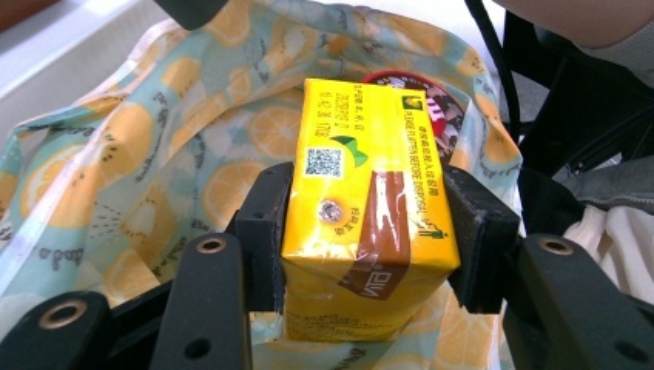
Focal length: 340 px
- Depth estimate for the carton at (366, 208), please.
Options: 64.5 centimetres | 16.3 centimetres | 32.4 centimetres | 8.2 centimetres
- 8.2 centimetres
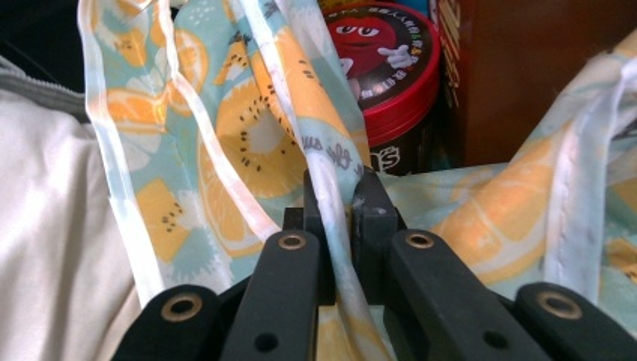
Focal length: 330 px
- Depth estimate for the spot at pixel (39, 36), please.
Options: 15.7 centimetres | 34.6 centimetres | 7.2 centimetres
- 34.6 centimetres
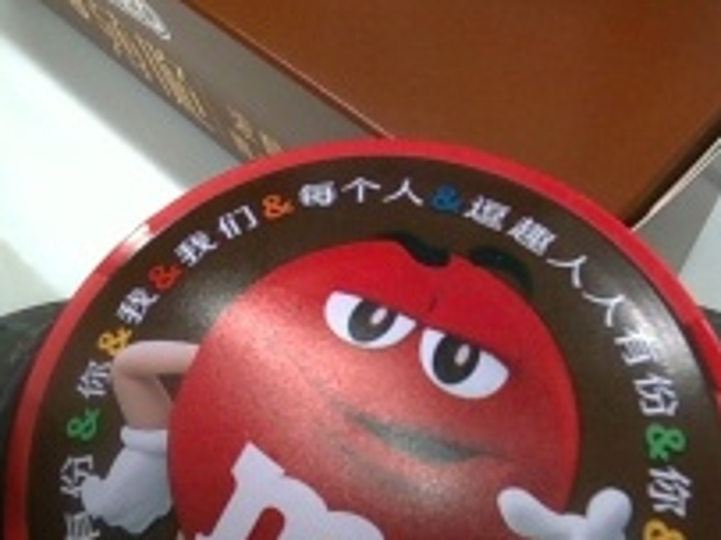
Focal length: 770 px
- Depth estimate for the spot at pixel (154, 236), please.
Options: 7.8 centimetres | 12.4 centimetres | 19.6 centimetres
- 7.8 centimetres
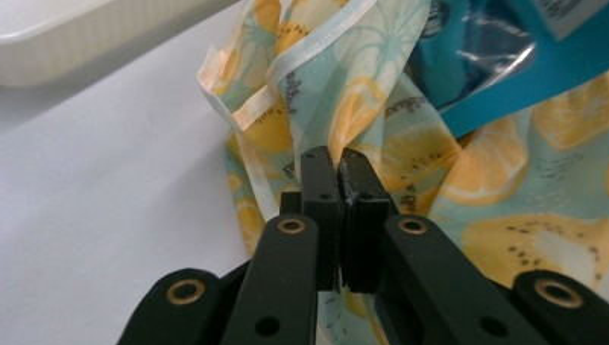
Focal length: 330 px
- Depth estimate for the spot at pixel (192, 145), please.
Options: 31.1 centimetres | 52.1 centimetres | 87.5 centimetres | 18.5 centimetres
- 18.5 centimetres
